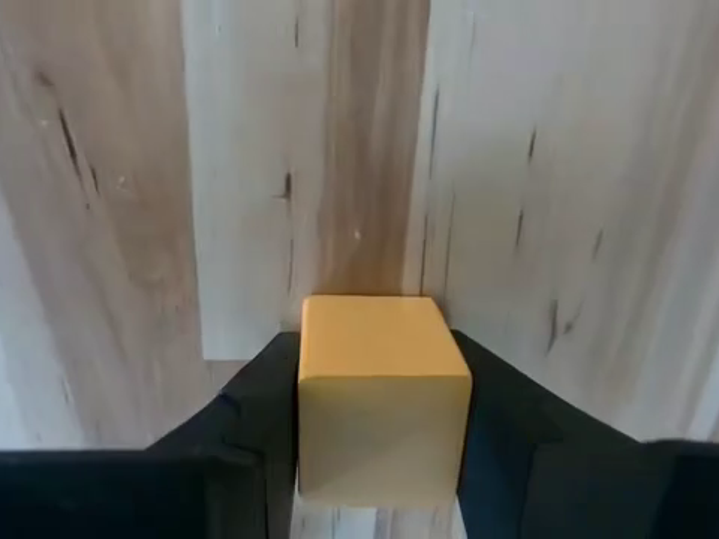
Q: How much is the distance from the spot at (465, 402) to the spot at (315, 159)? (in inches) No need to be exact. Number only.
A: 2
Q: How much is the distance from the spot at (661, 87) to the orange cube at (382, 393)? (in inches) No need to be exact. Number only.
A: 3
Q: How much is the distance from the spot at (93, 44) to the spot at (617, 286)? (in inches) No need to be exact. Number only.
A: 5
